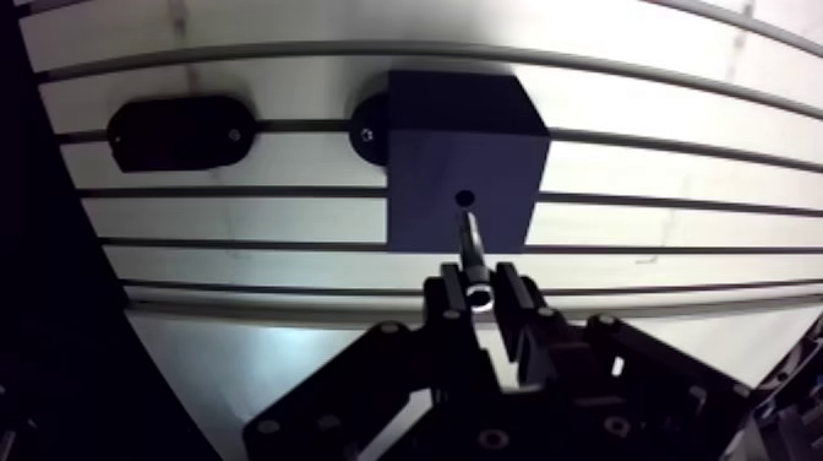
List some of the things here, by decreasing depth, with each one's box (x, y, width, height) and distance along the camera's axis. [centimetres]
1. black plastic part: [349, 93, 39, 74], 26.5 cm
2. black plastic part: [107, 96, 149, 77], 26.1 cm
3. dark blue box: [387, 71, 163, 183], 20.4 cm

